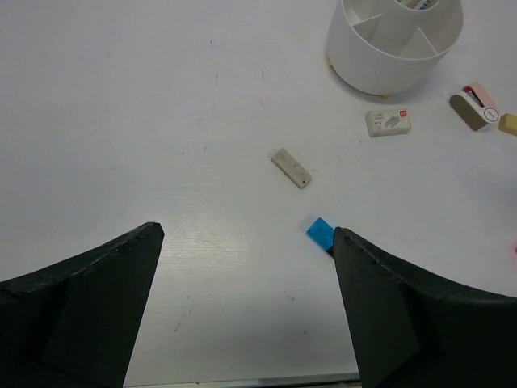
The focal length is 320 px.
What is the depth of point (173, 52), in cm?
43.7
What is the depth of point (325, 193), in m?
0.402
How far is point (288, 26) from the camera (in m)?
0.461
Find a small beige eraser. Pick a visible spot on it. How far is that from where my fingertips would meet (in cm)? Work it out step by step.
Where the fingertips would meet: pixel (245, 232), depth ~ 14.9 cm
Small beige eraser: pixel (283, 159), depth ~ 39.9 cm
Forward = object depth - fingertip depth = 39.9 - 14.9 = 25.0 cm
Right of the fingertips ~ 3.7 cm
Down from the fingertips ~ -6.3 cm
Total distance = sqrt(forward**2 + right**2 + down**2) = sqrt(25.0**2 + 3.7**2 + (-6.3)**2) = 26.0 cm
